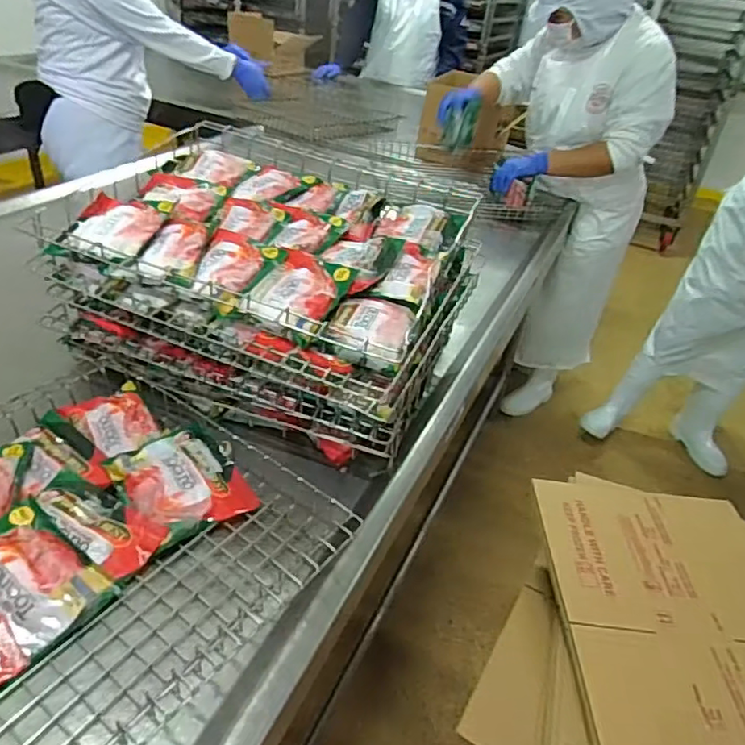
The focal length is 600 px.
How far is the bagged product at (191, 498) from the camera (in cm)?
70.2
